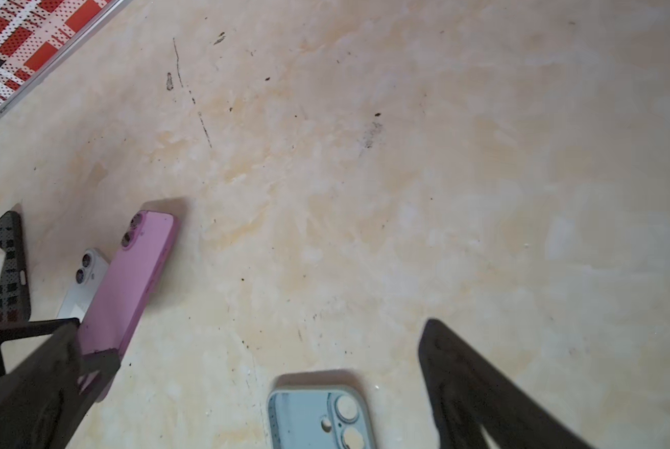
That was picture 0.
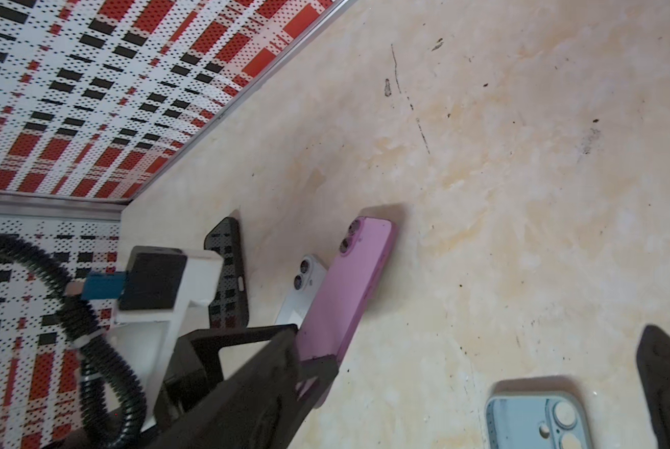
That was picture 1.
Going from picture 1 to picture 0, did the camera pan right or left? right
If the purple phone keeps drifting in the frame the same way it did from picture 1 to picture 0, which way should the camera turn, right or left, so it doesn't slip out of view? left
